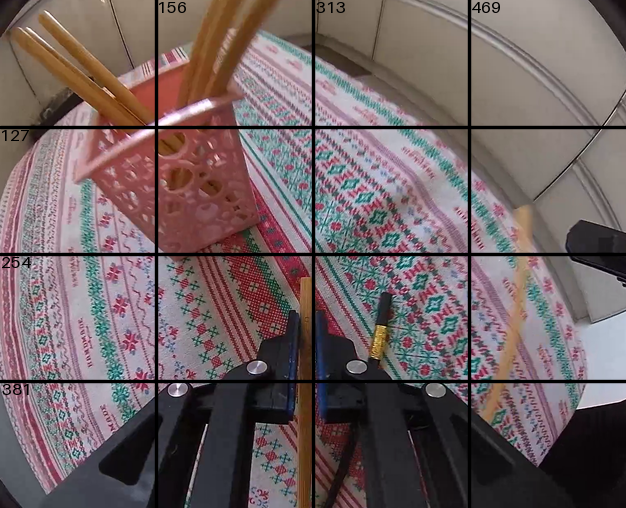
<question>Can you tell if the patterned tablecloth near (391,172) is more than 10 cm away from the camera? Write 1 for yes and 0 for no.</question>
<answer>1</answer>
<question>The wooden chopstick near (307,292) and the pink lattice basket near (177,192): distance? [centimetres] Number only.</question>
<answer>8.1</answer>
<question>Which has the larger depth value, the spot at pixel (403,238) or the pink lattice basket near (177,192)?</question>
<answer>spot at pixel (403,238)</answer>
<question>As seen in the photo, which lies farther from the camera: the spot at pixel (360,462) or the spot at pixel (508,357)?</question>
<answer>spot at pixel (508,357)</answer>
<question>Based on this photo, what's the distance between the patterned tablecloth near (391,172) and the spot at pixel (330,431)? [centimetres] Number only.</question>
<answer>19.1</answer>
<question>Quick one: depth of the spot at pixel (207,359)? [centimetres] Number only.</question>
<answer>13.6</answer>
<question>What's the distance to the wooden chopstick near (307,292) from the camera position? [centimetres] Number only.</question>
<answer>12.1</answer>
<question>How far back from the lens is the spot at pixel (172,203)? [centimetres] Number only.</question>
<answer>11.3</answer>
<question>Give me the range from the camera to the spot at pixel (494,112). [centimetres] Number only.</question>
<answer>47.0</answer>
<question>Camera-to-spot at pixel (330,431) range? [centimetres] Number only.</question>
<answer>12.2</answer>
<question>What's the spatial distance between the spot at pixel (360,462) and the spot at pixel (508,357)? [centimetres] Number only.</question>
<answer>12.9</answer>
